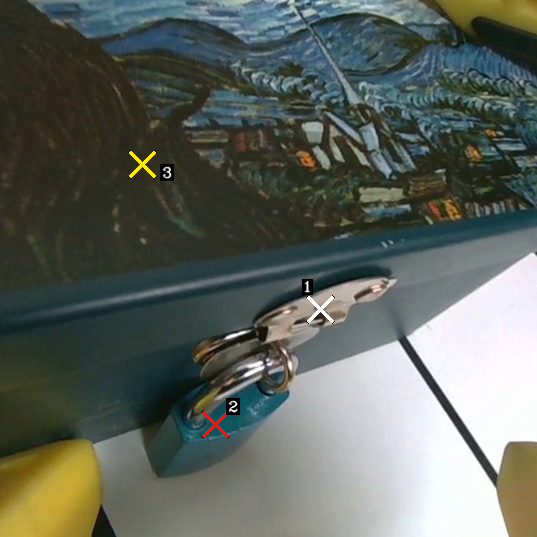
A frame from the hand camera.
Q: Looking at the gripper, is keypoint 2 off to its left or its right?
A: left
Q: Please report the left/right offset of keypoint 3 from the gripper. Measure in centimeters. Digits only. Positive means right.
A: -1.8
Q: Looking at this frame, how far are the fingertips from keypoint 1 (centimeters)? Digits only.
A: 3.6
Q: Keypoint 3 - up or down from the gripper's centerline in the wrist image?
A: up
